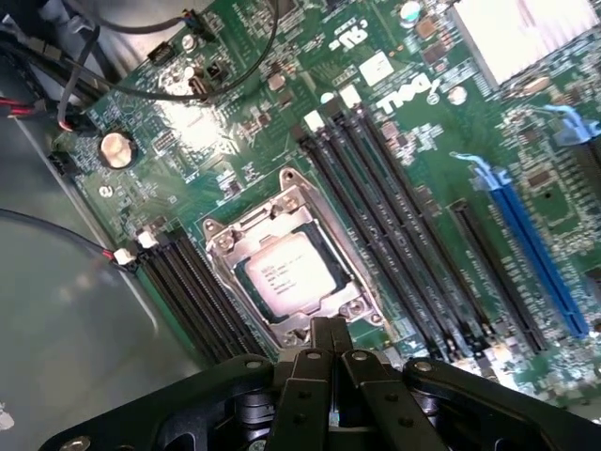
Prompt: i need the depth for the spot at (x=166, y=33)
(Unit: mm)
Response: 210

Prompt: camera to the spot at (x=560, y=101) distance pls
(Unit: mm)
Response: 173

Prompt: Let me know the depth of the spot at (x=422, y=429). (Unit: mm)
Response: 73

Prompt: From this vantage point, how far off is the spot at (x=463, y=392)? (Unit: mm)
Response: 91

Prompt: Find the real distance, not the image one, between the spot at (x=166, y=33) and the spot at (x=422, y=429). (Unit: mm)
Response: 229

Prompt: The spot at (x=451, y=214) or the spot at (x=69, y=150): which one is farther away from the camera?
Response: spot at (x=69, y=150)

